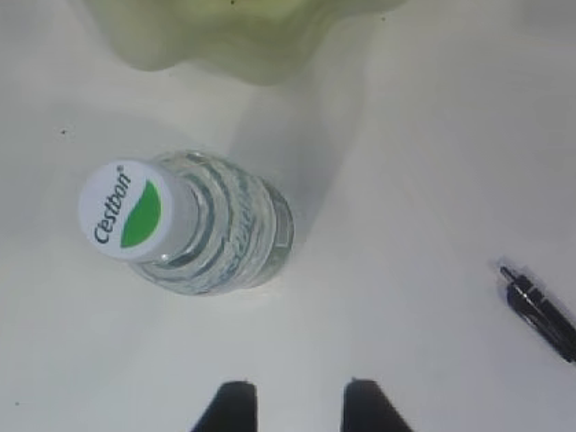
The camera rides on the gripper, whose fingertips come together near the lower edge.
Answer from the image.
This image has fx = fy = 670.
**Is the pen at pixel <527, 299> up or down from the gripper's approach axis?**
It's down in the gripper's frame.

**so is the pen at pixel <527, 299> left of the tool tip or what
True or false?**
False.

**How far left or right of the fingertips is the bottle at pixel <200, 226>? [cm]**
I'd say 3.1 centimeters left.

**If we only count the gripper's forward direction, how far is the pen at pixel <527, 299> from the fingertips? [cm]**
21.6 centimeters or so.

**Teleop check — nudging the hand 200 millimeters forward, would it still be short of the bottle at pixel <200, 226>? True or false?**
False.

